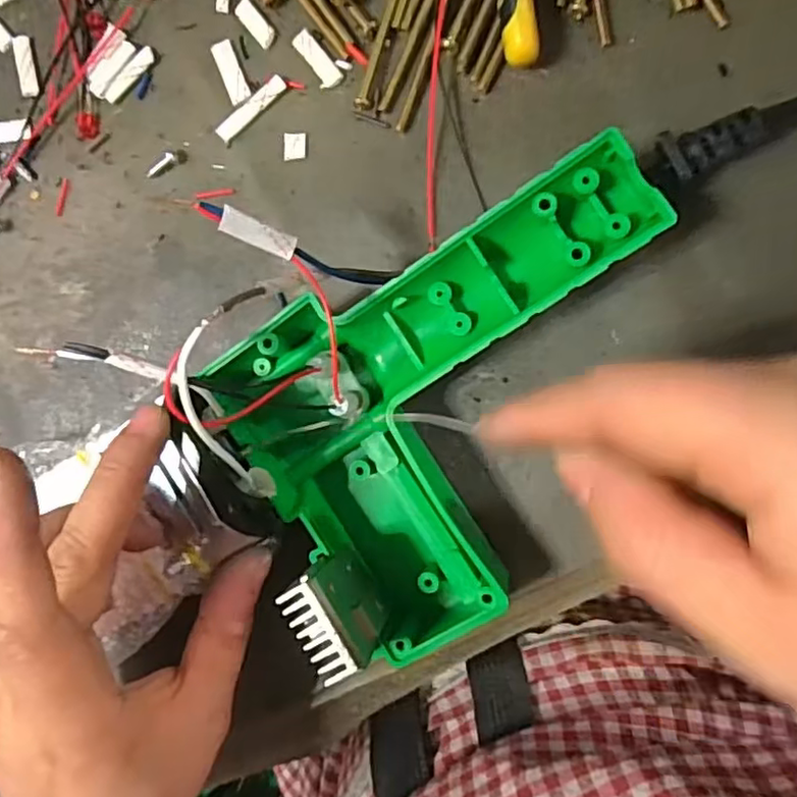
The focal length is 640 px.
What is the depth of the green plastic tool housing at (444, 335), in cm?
20.4
